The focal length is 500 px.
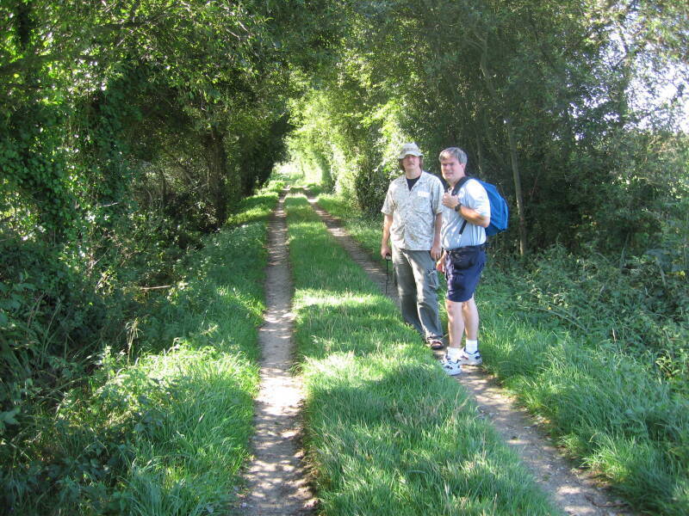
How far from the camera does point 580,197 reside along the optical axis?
28.2 feet

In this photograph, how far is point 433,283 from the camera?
5.69 m

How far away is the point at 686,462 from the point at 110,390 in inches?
158

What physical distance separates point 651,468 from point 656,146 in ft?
19.7

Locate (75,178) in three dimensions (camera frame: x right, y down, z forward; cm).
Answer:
(-369, -109, 683)

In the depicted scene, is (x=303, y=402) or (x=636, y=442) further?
(x=303, y=402)

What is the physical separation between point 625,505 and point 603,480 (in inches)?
9.7

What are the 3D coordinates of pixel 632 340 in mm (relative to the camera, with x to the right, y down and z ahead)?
(3326, 960, 5754)

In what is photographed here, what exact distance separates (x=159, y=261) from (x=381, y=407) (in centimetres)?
663

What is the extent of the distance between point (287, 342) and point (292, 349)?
0.29 m

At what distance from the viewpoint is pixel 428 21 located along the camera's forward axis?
30.4 ft

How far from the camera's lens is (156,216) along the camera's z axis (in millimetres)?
10719

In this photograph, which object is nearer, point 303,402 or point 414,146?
point 303,402

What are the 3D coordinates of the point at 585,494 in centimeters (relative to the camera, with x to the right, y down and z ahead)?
(150, 148, 310)

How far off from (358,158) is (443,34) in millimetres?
13331

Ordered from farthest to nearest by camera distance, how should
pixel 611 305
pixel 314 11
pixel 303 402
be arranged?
pixel 314 11
pixel 611 305
pixel 303 402

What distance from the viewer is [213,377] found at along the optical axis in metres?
4.48

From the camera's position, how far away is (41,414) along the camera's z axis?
3994 millimetres

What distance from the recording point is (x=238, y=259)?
1102 cm

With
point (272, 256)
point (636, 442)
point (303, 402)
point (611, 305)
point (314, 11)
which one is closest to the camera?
point (636, 442)

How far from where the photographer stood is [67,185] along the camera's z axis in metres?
6.20

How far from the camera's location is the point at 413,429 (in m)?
3.58

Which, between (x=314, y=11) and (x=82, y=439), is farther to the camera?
(x=314, y=11)
